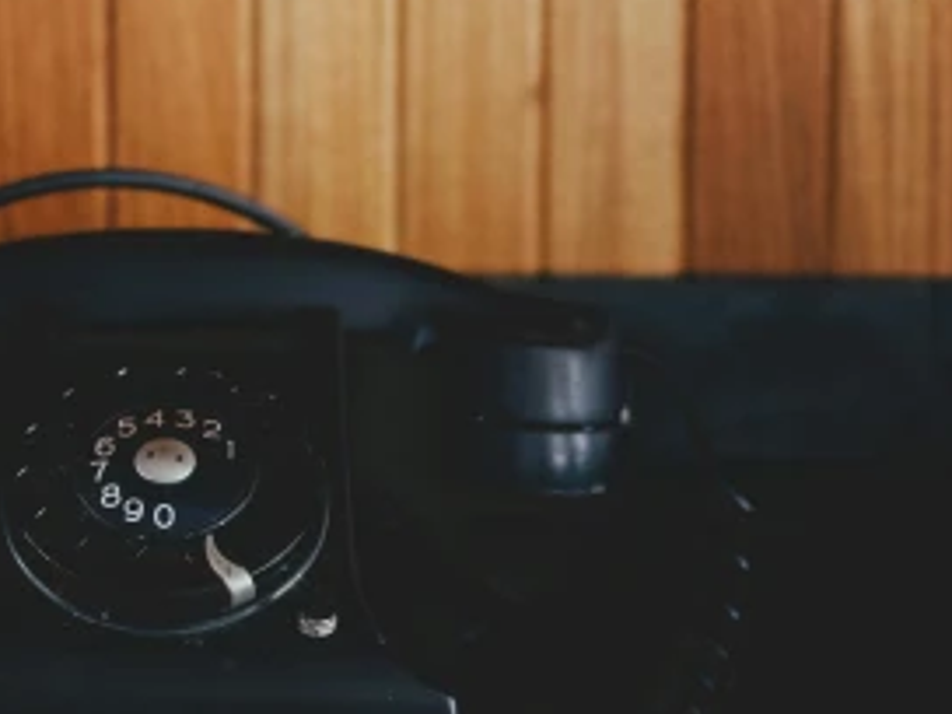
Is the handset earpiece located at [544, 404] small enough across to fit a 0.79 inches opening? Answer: No
